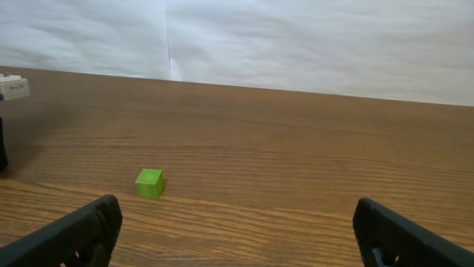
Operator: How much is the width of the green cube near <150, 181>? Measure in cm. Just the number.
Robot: 4
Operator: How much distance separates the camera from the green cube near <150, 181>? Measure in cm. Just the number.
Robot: 31
